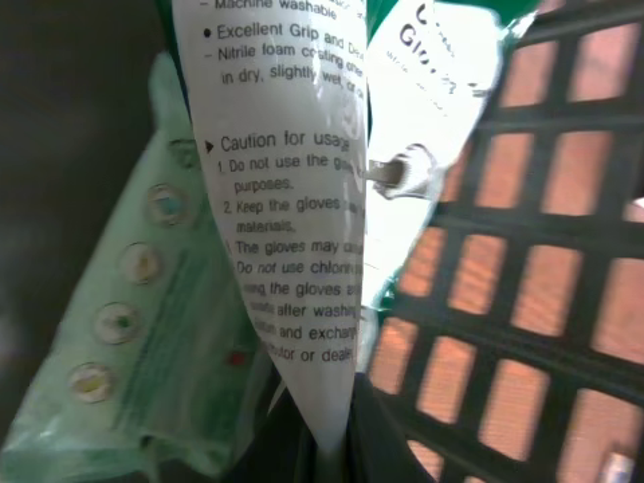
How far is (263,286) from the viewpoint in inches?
2.96

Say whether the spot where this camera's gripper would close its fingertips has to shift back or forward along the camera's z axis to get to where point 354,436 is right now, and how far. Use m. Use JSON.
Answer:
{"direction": "back", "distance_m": 0.028}

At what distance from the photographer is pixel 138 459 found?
5.83 inches

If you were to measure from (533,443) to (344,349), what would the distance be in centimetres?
8.5

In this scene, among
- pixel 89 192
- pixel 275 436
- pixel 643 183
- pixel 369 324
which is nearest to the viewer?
pixel 275 436

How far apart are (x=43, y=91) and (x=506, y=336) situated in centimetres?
15.8

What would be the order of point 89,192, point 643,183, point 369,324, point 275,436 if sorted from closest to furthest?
point 275,436, point 643,183, point 89,192, point 369,324

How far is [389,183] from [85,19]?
0.355ft

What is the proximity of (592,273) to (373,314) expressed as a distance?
7.3cm

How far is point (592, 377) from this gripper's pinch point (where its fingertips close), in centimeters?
7.8

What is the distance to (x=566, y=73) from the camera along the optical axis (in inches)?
5.46

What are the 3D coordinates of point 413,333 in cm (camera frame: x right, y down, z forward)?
(3.3, 3.3, 15.7)

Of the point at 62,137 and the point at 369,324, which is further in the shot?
the point at 369,324

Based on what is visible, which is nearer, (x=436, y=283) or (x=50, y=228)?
(x=50, y=228)

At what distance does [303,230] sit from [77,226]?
0.323 feet

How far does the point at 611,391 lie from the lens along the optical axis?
0.114m

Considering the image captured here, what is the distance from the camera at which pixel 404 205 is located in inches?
6.15

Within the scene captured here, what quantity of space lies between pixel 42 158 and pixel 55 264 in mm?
33

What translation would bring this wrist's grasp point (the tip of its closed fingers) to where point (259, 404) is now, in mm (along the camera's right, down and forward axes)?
(-22, 25, 61)

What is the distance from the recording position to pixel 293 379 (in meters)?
0.073

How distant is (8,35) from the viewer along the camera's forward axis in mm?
122

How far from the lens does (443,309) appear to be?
0.498 feet

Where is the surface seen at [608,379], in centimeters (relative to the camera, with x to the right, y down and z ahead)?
(7.6, 3.7, 11.4)

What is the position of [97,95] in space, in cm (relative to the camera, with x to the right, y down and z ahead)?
(-7.1, -4.6, 13.6)

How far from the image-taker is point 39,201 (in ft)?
0.431

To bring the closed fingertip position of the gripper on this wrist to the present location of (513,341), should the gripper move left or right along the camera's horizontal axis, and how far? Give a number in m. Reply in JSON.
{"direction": "right", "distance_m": 0.060}

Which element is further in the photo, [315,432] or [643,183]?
[643,183]
